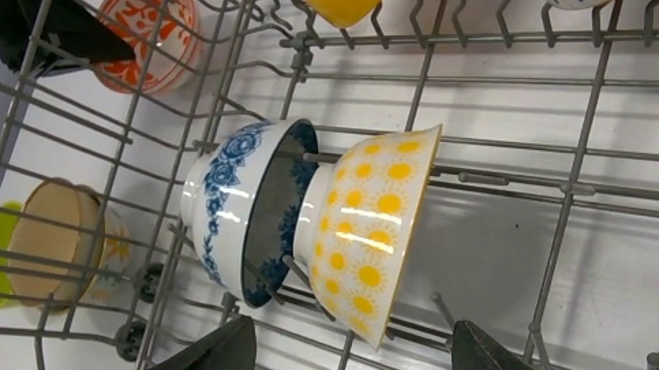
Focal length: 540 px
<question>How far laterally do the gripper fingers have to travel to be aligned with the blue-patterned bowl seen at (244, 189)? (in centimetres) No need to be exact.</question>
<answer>6 cm to the left</answer>
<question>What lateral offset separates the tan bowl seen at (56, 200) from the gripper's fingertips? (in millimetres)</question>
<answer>273 mm to the left</answer>
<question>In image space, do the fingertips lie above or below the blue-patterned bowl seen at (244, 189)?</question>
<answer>below</answer>
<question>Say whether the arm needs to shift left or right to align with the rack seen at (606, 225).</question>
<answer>right</answer>
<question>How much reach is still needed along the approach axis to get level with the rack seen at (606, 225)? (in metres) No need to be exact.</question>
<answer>approximately 0.13 m</answer>
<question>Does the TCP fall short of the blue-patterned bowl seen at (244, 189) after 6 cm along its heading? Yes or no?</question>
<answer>yes</answer>
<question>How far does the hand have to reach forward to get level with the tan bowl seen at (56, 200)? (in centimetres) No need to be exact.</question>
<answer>approximately 26 cm</answer>
